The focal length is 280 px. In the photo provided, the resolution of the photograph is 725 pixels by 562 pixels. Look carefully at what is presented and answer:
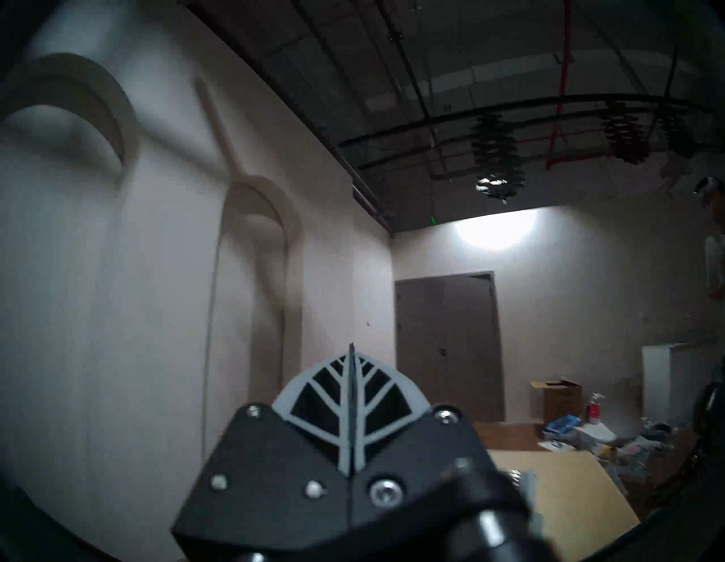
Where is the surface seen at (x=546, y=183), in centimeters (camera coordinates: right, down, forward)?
(298.1, -150.6, 396.1)

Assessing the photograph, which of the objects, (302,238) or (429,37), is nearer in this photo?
(302,238)

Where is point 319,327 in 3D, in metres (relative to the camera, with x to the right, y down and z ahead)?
(-0.301, 0.393, 2.250)

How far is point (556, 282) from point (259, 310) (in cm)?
387.9

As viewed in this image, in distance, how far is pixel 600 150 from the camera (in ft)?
11.508

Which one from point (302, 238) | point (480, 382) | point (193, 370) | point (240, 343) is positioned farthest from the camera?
point (480, 382)

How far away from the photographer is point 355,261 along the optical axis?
357.7cm

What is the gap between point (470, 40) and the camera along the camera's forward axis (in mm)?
2535

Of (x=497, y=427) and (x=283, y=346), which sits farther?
(x=497, y=427)

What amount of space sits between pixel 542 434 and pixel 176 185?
157.05 inches

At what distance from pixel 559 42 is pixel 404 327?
428.6 cm

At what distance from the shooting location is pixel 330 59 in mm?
2899

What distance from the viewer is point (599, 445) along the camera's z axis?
1355mm

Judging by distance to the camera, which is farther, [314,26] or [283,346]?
[314,26]

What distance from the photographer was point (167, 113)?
1222 mm

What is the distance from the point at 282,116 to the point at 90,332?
1992 millimetres

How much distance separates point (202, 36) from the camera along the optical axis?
55.11 inches

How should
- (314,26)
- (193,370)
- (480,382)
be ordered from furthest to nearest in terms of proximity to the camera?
(480,382) → (314,26) → (193,370)

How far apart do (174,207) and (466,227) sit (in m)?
4.154

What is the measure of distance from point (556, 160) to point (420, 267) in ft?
9.020

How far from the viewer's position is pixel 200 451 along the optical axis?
1.182 meters

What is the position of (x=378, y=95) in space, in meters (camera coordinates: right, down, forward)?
(0.303, -2.467, 3.493)

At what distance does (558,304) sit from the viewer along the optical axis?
3515mm
